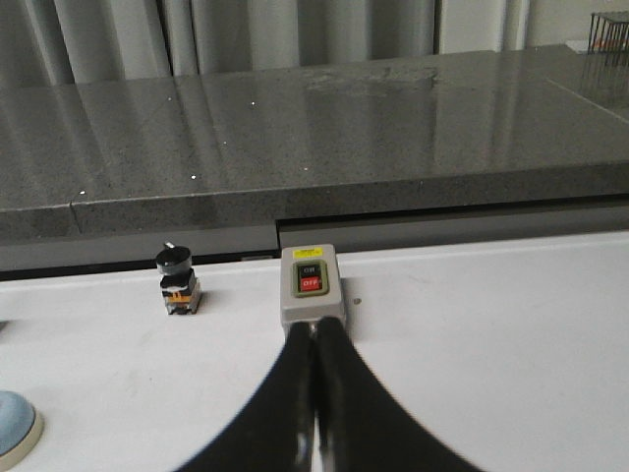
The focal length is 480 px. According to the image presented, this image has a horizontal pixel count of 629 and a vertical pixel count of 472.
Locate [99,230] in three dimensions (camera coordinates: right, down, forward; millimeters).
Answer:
(-240, 7, 553)

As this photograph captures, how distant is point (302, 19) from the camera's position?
104.3 cm

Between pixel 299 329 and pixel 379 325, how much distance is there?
14.81 inches

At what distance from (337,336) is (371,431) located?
0.110ft

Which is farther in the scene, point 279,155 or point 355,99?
point 355,99

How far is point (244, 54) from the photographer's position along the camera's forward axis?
3.593ft

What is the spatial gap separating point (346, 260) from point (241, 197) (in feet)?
0.47

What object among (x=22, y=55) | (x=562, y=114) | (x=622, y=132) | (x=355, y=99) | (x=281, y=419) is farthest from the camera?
(x=22, y=55)

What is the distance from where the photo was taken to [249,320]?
49.3 cm

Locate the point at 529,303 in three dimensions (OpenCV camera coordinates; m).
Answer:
(0.216, 0.078, 0.482)

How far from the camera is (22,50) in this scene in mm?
1059

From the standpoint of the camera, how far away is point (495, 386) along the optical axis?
0.40m

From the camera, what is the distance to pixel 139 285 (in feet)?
1.83

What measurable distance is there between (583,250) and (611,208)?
0.06 meters

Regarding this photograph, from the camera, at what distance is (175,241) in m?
0.58

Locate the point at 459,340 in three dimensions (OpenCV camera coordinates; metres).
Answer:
(0.136, 0.106, 0.445)

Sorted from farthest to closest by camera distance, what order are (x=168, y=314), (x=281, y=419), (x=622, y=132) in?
(x=622, y=132)
(x=168, y=314)
(x=281, y=419)

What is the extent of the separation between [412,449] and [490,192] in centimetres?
51.1

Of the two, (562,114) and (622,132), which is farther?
(562,114)

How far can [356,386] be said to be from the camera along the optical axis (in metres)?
0.08

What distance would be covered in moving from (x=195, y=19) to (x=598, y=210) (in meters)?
0.83

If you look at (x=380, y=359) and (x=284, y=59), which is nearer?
(x=380, y=359)

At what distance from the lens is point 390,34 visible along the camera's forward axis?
1069 mm
